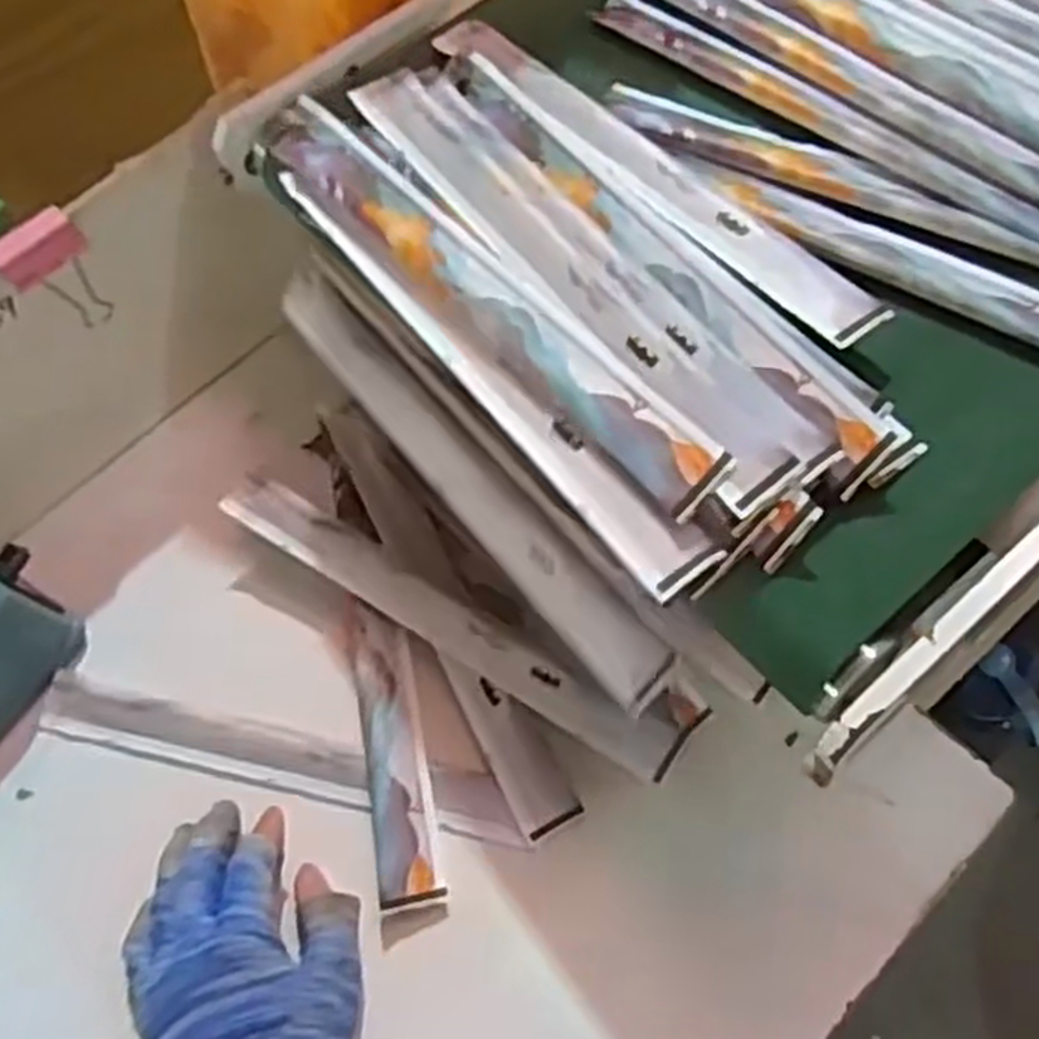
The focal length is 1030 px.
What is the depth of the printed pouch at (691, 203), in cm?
45.7
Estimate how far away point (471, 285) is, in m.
0.422
